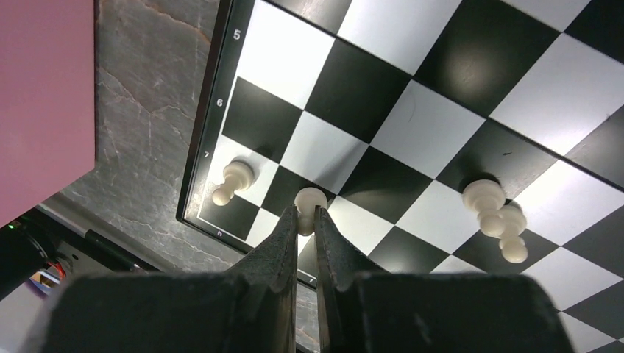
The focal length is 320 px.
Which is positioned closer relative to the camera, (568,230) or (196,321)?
(196,321)

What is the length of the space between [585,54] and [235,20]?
0.119 meters

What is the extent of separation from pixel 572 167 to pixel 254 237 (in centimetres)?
15.3

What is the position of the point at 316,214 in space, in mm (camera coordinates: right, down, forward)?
(2, 16, 133)

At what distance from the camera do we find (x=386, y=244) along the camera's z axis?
0.162 meters

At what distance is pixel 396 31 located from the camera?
0.109 metres

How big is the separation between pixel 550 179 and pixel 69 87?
22.1cm

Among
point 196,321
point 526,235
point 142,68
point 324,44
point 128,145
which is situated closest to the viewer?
point 196,321

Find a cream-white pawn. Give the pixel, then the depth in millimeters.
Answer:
[310, 198], 150 millimeters

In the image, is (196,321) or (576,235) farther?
(576,235)

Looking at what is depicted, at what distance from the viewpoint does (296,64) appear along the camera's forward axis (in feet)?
0.407

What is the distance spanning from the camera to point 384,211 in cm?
15.1

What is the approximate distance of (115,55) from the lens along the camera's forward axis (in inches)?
6.44

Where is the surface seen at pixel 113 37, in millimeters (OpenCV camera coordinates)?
(-99, -70, 158)

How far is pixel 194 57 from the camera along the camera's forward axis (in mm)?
152

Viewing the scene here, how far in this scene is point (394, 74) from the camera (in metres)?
0.116

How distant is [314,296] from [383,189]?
0.390 feet

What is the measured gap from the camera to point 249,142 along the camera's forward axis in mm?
151
